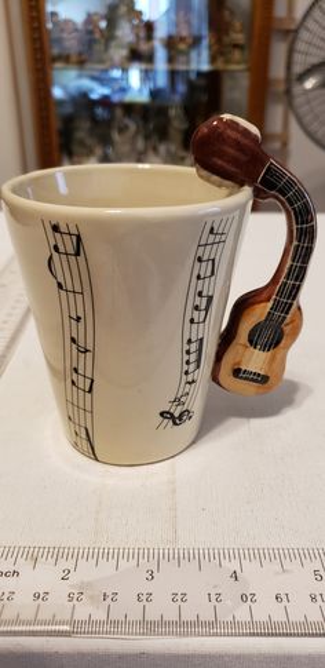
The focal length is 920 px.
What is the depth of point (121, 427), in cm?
34.4
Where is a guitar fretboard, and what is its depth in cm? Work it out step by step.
Pixel: (299, 233)
Edges: (284, 321), (285, 170)
Span in pixels = sqrt((285 - 284)^2 + (321 - 170)^2) = 151 px
Physical span ≈ 5.6 cm
Depth = focal length * physical span / span in pixels = 920 * 5.6 / 151 = 34.1 cm
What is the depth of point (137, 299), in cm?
31.4
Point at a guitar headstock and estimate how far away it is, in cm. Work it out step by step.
Pixel: (229, 149)
Edges: (197, 128), (262, 171)
Span in pixels = sqrt((262 - 197)^2 + (171 - 128)^2) = 78 px
Physical span ≈ 2.7 cm
Depth = focal length * physical span / span in pixels = 920 * 2.7 / 78 = 31.8 cm
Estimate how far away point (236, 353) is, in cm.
35.7
